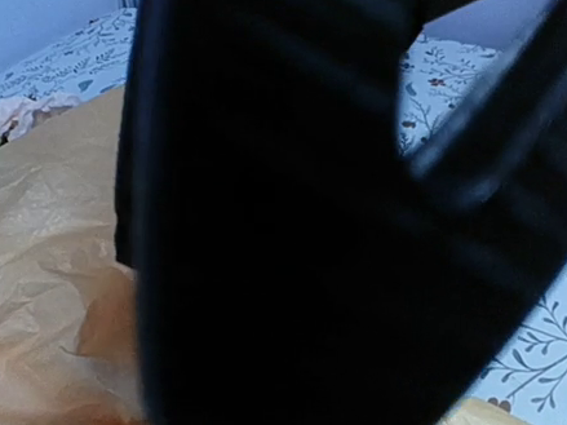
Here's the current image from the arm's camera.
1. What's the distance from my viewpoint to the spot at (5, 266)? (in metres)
0.157
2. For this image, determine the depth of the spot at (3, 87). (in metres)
0.478
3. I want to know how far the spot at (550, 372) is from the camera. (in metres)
0.182
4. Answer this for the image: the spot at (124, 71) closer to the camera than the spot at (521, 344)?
nope
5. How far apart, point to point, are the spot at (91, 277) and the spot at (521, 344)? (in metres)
0.206
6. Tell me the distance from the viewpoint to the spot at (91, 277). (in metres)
0.167
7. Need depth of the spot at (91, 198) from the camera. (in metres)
0.177
